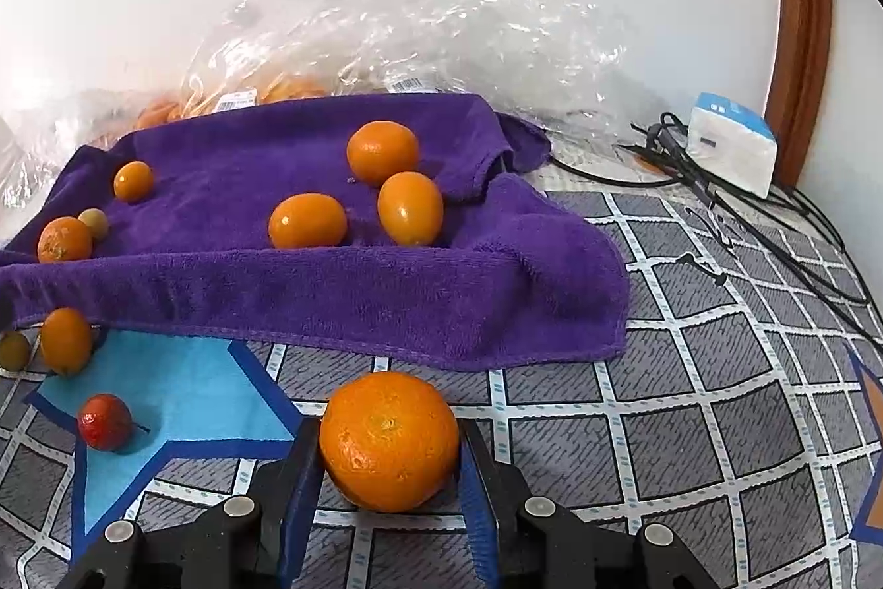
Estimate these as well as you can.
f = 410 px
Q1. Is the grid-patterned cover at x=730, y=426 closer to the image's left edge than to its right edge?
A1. No.

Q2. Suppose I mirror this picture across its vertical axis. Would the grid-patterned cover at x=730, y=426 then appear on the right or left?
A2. Left.

